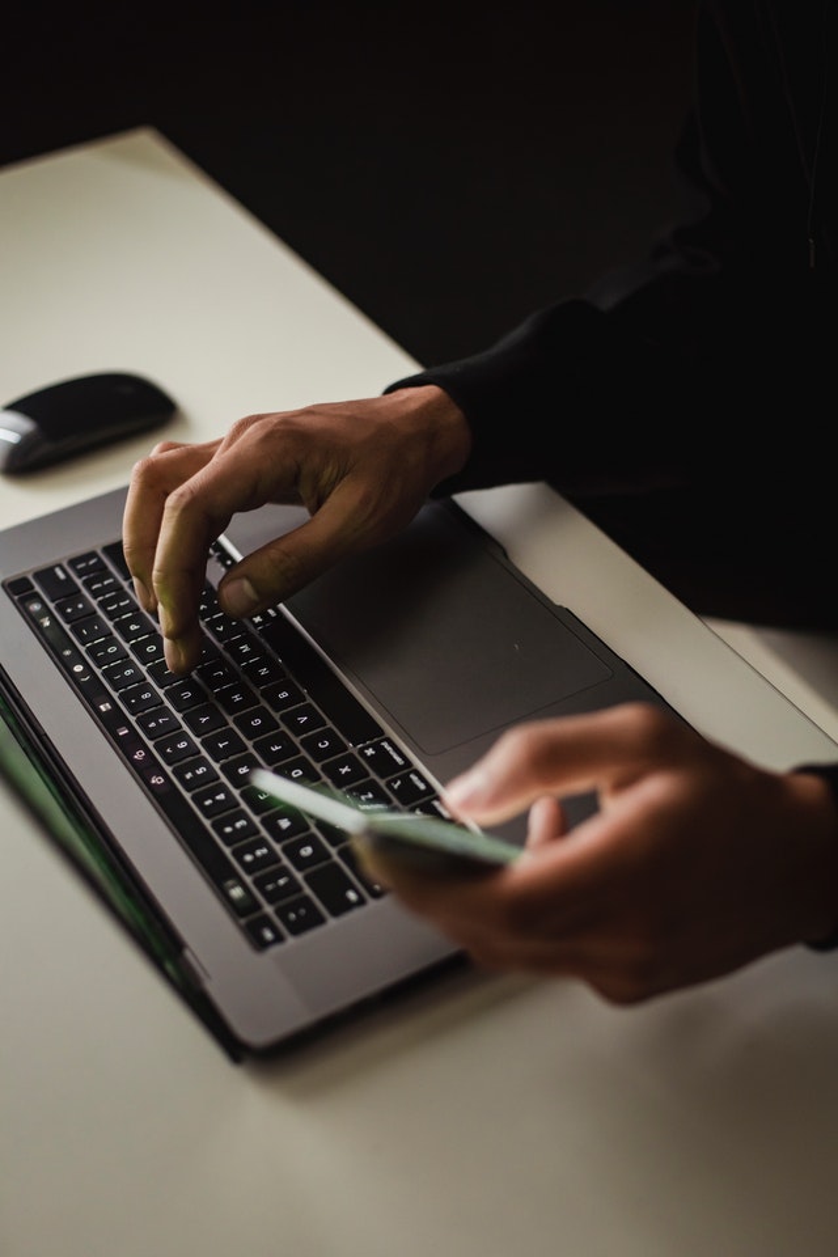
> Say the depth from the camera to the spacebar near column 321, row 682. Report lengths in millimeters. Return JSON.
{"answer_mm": 1115}
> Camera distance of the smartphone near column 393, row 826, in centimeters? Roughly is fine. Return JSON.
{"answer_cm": 89}
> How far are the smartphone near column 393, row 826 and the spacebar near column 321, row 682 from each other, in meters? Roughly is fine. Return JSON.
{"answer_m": 0.24}
